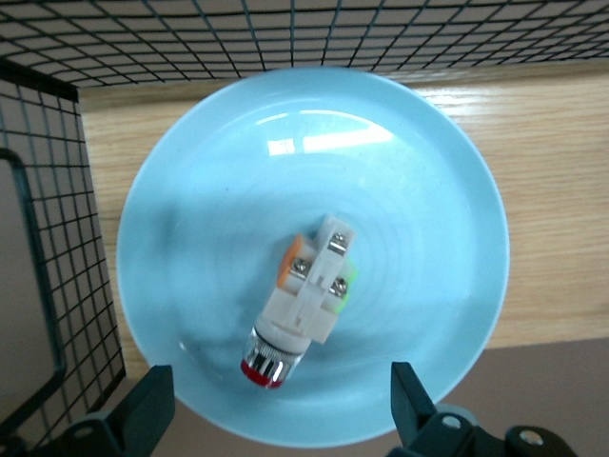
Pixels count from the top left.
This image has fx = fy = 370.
How far forward of the tool tip is the pale blue plate at 191,237, along the tool axis (mm)?
Answer:
23
In this picture, the pale blue plate at 191,237 is left of the gripper or right?
Answer:
left
